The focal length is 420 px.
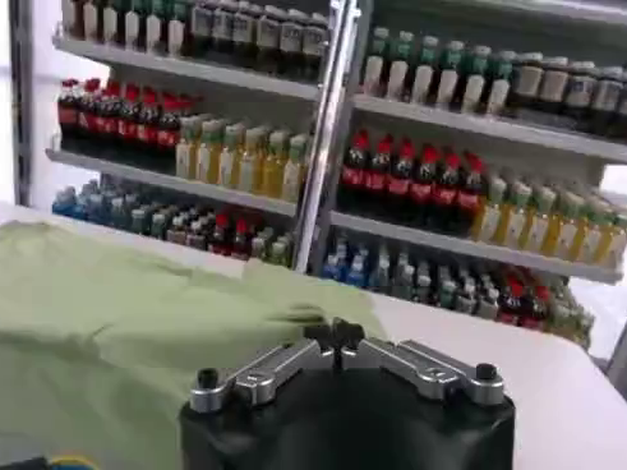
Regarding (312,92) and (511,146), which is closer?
(312,92)

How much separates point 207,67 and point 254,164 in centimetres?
32.1

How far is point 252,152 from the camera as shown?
53.78 inches

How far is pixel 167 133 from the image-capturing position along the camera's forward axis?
139.3 centimetres

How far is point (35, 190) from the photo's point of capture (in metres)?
2.22

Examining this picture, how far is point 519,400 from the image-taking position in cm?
43.7

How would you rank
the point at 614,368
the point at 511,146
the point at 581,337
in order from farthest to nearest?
1. the point at 511,146
2. the point at 581,337
3. the point at 614,368

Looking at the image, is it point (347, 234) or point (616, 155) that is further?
point (347, 234)

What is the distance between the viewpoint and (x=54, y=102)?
83.04 inches

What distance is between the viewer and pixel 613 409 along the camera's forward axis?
450 millimetres

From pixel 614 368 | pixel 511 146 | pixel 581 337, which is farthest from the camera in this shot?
pixel 511 146

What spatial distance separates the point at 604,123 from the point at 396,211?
0.65 m

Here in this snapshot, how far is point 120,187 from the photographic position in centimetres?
166.1

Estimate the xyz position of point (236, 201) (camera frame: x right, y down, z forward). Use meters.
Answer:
(-0.244, -0.107, 1.360)

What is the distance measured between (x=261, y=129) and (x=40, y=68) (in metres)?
1.42

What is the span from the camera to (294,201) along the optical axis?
135.8cm

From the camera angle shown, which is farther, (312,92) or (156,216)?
(156,216)

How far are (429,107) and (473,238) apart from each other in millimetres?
417

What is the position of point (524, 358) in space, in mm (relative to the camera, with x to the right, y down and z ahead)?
(267, 156, 523)

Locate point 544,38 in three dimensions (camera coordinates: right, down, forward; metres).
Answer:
(0.769, -0.651, 1.390)

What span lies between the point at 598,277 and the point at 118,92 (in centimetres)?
165.2

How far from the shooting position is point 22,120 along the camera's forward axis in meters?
2.10

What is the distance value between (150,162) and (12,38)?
120.9 centimetres
